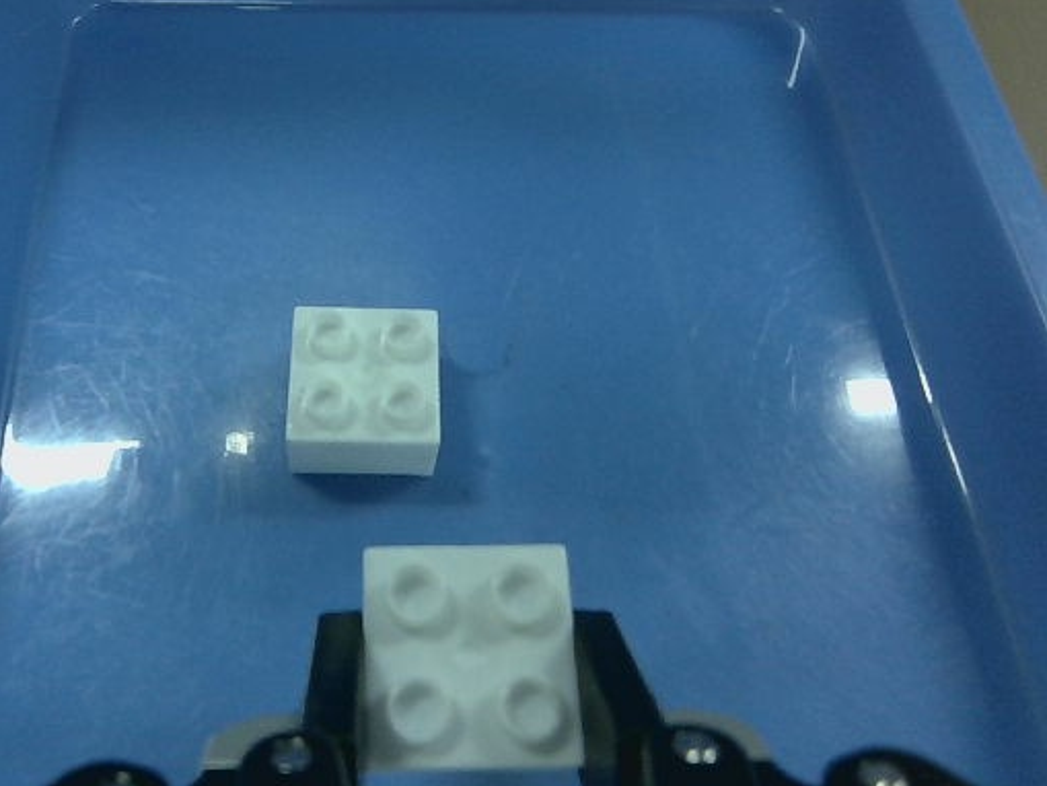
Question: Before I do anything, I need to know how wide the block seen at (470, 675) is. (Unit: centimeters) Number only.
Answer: 3.1

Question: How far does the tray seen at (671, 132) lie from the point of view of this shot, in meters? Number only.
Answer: 0.264

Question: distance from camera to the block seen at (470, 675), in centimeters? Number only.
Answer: 14.1

